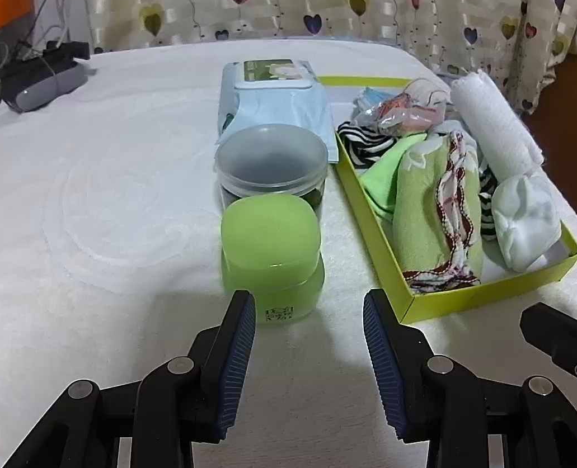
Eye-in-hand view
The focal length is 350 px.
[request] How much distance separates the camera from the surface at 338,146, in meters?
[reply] Looks like 0.261m.
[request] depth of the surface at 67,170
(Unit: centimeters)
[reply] The camera is 28.7cm from the surface at 67,170.
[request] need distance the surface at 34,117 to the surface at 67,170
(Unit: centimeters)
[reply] ~19.5cm
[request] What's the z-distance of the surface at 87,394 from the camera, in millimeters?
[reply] The depth is 68mm.
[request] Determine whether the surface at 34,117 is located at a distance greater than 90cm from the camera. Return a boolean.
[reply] false
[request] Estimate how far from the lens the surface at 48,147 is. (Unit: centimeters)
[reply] That's 31.5cm.
